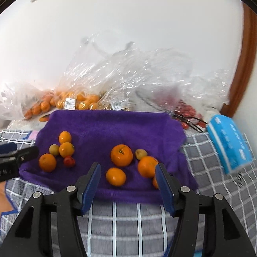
**The white woven grid at [125, 223] and the round orange citrus fruit at [121, 155]: which is further from the camera? Tell me briefly.**
The farther one is the round orange citrus fruit.

**is the round orange citrus fruit at [121, 155] over 3 inches wide**
no

